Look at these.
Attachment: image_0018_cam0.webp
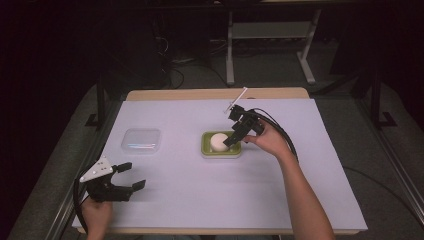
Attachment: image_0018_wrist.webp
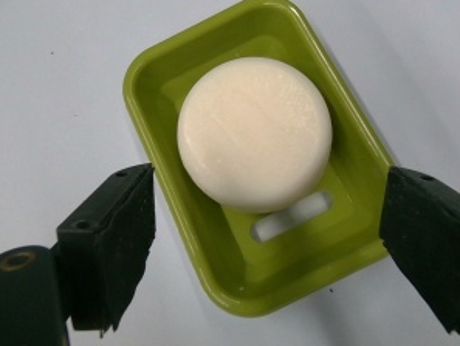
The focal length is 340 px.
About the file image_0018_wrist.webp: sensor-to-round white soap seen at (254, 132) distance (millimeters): 134
